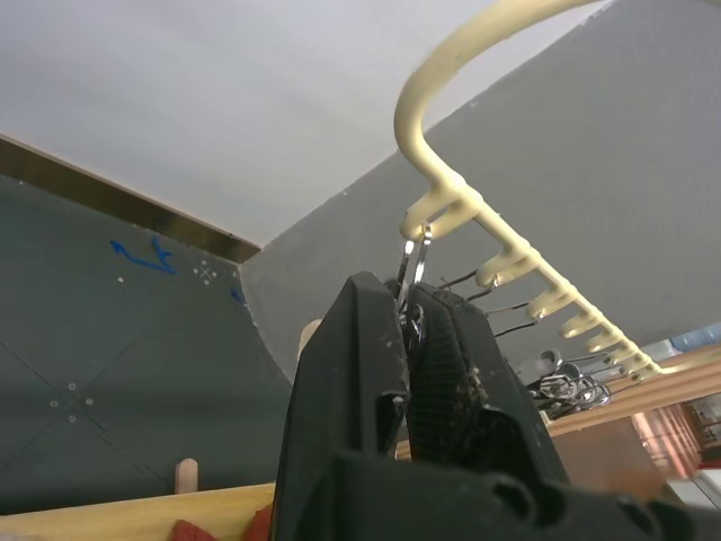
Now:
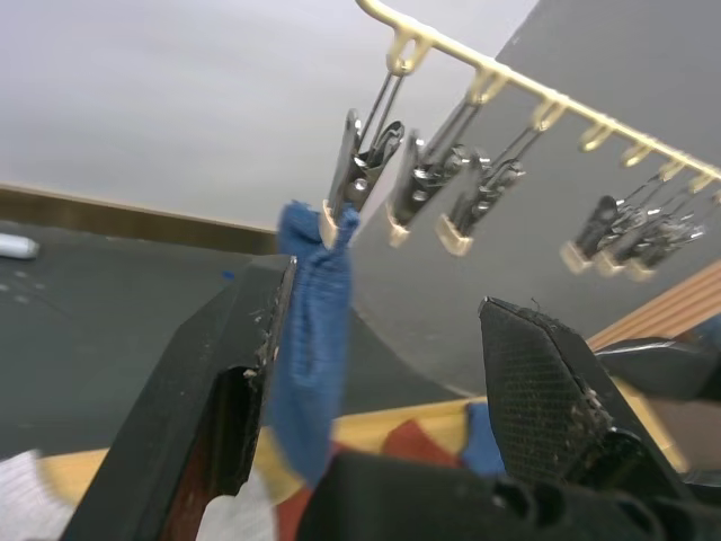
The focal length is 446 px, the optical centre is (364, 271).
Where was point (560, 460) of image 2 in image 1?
on the gripper
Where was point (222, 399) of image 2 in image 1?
on the gripper
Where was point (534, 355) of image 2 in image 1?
on the gripper
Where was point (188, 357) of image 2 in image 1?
on the gripper
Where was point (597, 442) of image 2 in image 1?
on the gripper
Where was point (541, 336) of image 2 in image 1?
on the gripper
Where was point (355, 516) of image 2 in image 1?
on the gripper
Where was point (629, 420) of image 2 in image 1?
on the gripper
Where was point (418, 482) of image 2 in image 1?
on the gripper
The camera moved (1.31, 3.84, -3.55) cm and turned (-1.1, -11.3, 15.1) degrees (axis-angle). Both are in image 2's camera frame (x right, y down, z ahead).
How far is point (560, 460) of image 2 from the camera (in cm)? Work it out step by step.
Same point in image 1: it moves with the camera, so can't triangulate
Depth ≈ 6.7 cm
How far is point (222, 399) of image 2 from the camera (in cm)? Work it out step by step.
Same point in image 1: it moves with the camera, so can't triangulate
Depth ≈ 6.3 cm
